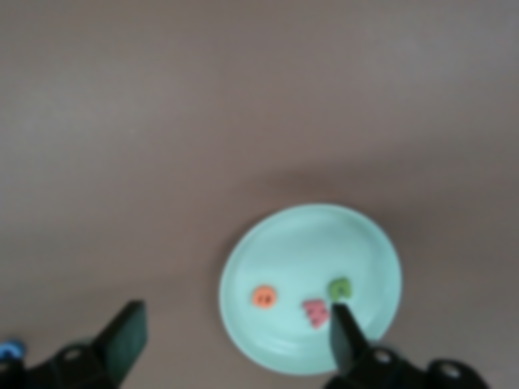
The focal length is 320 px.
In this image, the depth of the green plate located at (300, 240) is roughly 34.3 cm.
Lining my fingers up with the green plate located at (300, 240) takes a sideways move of 5.5 cm to the right.
